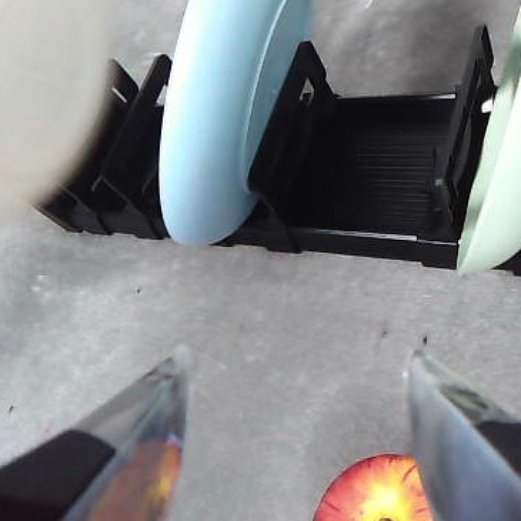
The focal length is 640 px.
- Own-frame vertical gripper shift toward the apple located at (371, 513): down
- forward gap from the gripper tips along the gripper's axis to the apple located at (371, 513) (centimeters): 9.3
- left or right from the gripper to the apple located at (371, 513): right
